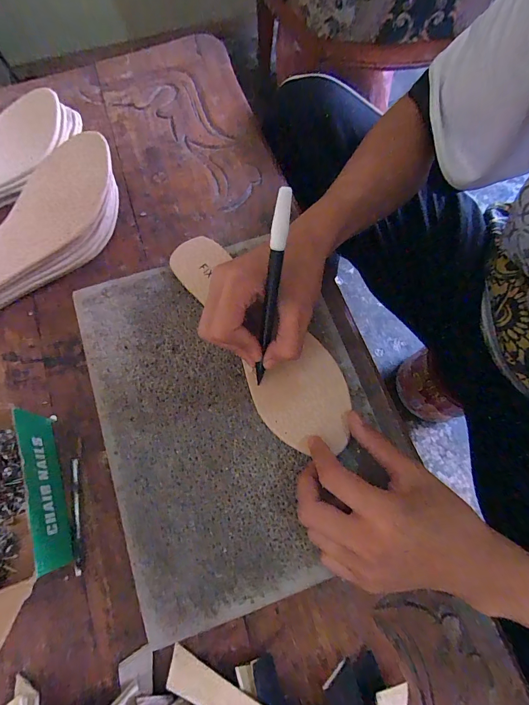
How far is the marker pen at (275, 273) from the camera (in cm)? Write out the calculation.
Edge pixels: (285, 186), (258, 385)
Physical size across the view ≈ 14.7 cm
Size in the image = √((285 − 258)² + (385 − 186)²) = 201 px
Focal length ≈ 340 px
Depth = focal length × physical size ÷ size in the image = 340 × 14.7 ÷ 201 = 24.9 cm
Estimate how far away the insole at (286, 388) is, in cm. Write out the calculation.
Edge pixels: (203, 236), (335, 454)
Physical size across the view ≈ 22.8 cm
Size in the image = √((335 − 203)² + (454 − 236)²) = 255 px
Depth = focal length × physical size ÷ size in the image = 340 × 22.8 ÷ 255 = 30.4 cm
